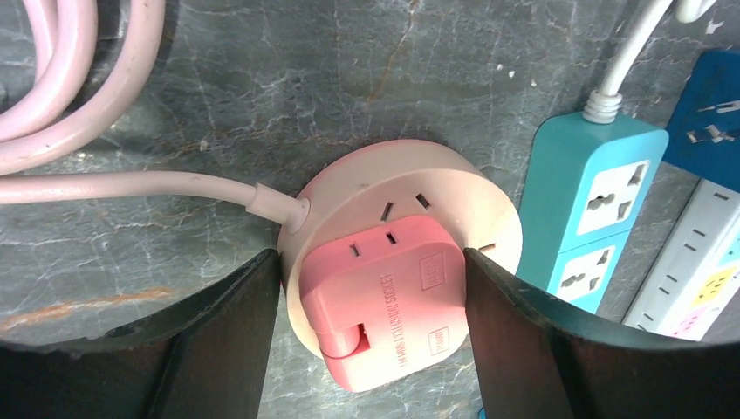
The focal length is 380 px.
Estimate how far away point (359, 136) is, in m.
0.14
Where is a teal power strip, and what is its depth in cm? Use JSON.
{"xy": [594, 161], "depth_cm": 15.4}
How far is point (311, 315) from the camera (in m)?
0.12
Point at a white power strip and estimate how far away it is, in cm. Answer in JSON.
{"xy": [692, 283], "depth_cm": 26.8}
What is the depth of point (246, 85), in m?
0.12
